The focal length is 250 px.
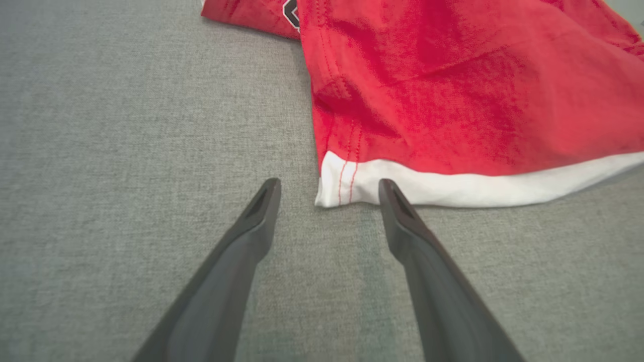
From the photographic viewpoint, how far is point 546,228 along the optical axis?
0.122m

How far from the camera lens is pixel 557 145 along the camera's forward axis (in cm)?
12.1

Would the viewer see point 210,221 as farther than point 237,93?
No

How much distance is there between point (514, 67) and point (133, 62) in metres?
0.214

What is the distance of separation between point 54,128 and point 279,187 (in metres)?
0.121

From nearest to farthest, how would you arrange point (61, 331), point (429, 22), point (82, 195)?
point (61, 331) < point (82, 195) < point (429, 22)

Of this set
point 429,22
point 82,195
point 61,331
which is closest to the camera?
point 61,331

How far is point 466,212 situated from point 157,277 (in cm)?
14.1

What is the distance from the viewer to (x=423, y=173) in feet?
0.404

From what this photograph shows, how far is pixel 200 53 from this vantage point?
15.4cm

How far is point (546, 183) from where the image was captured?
0.129 meters

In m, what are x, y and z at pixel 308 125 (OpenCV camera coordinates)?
(-0.008, -0.027, 0.136)

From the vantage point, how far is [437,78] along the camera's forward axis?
13.6 centimetres

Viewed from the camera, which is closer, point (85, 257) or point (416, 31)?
point (85, 257)

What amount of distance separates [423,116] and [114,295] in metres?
0.160

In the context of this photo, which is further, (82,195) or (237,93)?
(237,93)

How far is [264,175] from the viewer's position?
11.8 centimetres

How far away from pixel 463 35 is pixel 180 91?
0.156m

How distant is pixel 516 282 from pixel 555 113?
0.289 ft

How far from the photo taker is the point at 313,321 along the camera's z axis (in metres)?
0.094

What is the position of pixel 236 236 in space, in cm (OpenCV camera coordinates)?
(-2.7, 1.9, 7.6)

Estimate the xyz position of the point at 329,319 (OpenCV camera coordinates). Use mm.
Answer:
(2, 55, 94)

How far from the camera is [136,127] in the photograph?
0.122 metres
